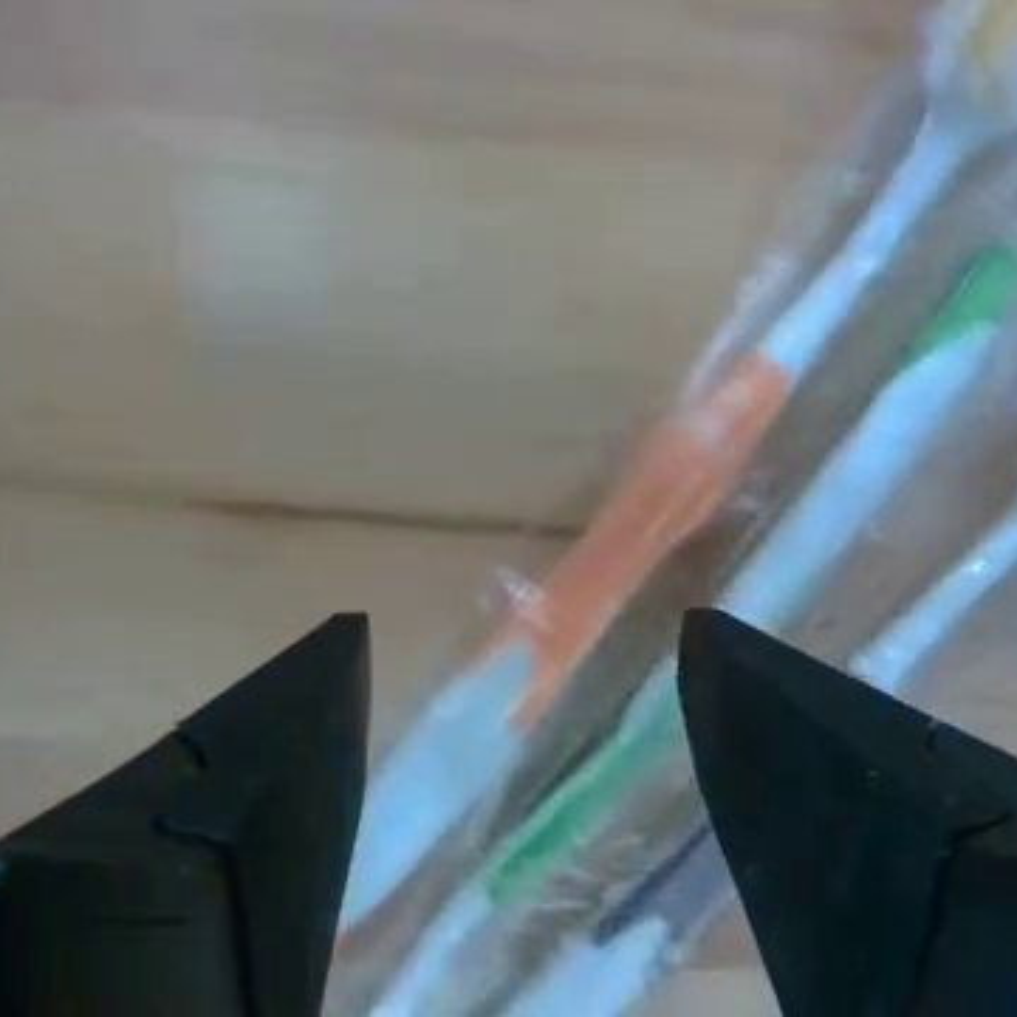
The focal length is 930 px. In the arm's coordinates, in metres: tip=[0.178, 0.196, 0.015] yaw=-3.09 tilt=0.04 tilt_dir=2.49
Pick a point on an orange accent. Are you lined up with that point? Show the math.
Orange accent: at (673, 490)
Spot straight below the gripper: (523, 561)
Offset right in the picture ≈ 0.022 m
Offset up in the picture ≈ 0.011 m
Picture right, in the arm's axes = (cos(yaw), sin(yaw)) = (cos(-3.09), sin(-3.09)) = (-0.999, -0.052)
Picture up, in the arm's axes = (-sin(yaw), cos(yaw)) = (0.052, -0.999)
Move = offset right × picture right + offset up × picture up = 0.022 × (-0.999, -0.052) + 0.011 × (0.052, -0.999) = (-0.021, -0.012) m
New position = tip + move = (0.178, 0.196) + (-0.021, -0.012) = (0.157, 0.184) m
Distance to move = √((-0.021)² + (-0.012)²) = 0.024 m
Lined up (within 0.02 m)? 0.024 ≥ 0.02, so no
